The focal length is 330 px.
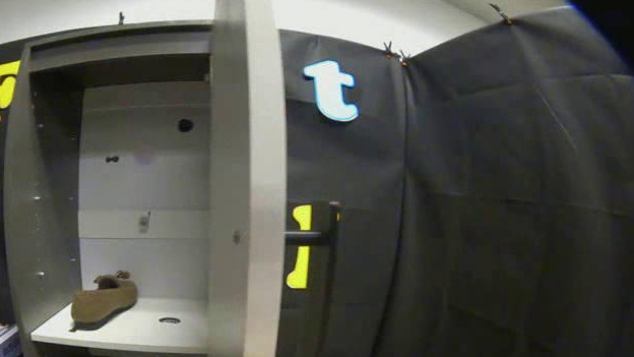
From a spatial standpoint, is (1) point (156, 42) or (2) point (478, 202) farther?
(2) point (478, 202)

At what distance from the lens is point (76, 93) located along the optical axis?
2.125 feet

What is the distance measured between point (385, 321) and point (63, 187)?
3.856 feet

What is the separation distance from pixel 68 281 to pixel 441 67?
4.654 feet

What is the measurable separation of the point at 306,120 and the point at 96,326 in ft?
3.125

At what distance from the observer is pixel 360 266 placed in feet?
3.772

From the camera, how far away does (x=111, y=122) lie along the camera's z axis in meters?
0.697

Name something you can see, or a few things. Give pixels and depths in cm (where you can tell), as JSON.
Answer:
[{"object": "pale inner shelf", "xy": [148, 330], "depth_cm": 48.3}, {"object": "tall grey cabinet door", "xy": [246, 185]}, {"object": "brown suede shoe", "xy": [104, 298], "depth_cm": 47.9}]

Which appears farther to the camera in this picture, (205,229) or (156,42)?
(205,229)

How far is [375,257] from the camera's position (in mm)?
1174

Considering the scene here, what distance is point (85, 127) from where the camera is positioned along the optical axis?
0.676 meters

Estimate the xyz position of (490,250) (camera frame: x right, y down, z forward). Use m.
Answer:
(0.545, 0.198, 0.906)

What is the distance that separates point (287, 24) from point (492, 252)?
1.146 meters

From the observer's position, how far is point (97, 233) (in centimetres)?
65.0

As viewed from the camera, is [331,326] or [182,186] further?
[331,326]

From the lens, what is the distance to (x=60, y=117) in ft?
1.865

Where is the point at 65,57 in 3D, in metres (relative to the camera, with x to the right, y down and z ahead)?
(-0.422, -0.302, 0.462)

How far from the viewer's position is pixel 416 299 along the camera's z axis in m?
1.086
